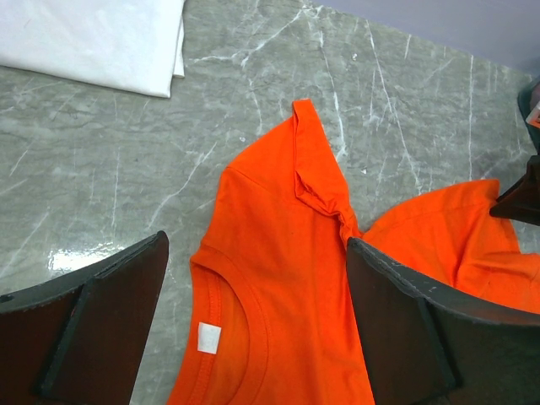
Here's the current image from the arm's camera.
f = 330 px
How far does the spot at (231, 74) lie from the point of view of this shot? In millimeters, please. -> 438 millimeters
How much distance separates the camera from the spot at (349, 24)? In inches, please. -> 21.4 inches
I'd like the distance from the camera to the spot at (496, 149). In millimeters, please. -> 576 millimeters
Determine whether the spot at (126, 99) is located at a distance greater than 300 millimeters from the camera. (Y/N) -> Y
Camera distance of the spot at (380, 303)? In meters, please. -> 0.104 meters
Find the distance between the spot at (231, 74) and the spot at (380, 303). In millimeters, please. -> 400 millimeters
